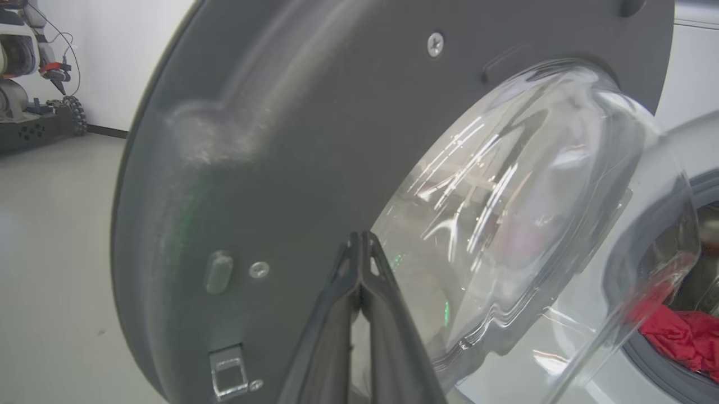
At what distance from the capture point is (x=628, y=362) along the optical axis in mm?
395

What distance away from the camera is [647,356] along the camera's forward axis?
0.38m

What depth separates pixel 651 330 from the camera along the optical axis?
0.41m
